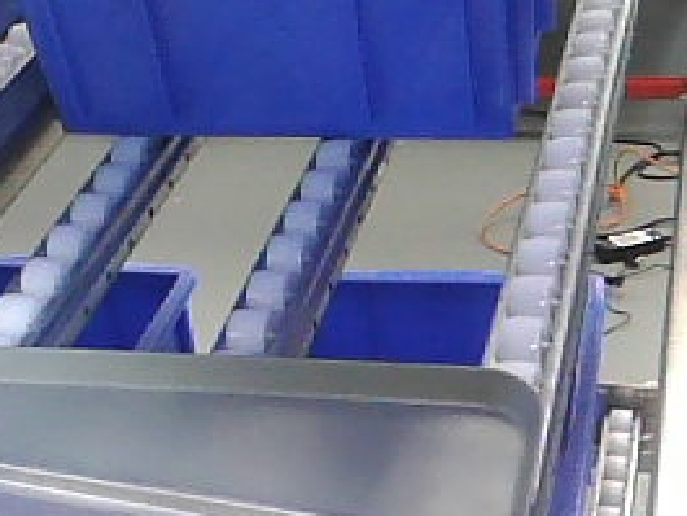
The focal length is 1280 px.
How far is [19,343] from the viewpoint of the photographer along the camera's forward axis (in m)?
0.70

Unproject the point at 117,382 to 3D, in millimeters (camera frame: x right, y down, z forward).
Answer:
(-114, 63, 643)

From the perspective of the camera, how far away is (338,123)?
0.82 metres

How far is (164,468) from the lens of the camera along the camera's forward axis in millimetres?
587

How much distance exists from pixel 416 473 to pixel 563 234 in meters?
0.21

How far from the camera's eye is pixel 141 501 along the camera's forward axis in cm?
57.0

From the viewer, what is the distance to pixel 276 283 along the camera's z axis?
0.71 m

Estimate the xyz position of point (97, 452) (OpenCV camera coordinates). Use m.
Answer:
(-0.117, 0.093, 0.604)

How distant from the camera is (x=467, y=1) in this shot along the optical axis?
0.74 metres

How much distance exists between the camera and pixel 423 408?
0.60m

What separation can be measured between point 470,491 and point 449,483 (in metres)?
0.01

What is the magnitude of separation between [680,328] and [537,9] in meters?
0.28

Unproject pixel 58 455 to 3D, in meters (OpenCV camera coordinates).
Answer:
(-0.136, 0.094, 0.606)

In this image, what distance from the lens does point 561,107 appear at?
2.757 ft

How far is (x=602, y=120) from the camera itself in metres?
0.83
